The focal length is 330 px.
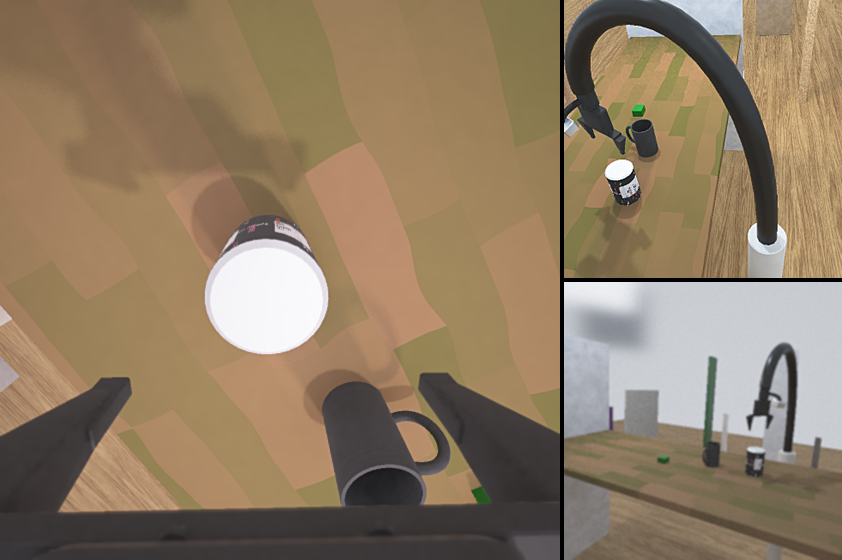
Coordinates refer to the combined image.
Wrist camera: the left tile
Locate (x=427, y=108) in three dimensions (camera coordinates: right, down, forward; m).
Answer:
(0.117, -0.136, 0.265)

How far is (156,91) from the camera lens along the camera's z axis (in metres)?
0.257

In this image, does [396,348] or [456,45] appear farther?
[396,348]

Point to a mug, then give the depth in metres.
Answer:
[376,446], 0.266 metres

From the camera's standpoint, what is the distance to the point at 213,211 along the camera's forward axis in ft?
0.942

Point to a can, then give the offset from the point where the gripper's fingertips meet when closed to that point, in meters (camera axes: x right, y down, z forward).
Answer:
(266, 287), offset (-0.006, -0.032, 0.077)

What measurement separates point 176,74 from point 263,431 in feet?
1.133

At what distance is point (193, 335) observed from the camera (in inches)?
12.78

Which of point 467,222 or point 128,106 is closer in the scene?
point 128,106

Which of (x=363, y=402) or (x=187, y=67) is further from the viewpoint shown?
(x=363, y=402)

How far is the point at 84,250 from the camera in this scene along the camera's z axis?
0.968 ft

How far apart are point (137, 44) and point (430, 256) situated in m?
0.293

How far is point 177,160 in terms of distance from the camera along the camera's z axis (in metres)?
0.273

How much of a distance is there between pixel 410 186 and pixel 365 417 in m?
0.205

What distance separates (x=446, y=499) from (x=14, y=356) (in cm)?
144.6

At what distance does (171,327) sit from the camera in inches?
12.65

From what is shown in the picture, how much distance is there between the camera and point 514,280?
0.314 meters

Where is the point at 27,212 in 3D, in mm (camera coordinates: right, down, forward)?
(-214, -57, 283)

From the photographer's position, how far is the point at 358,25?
0.246 m
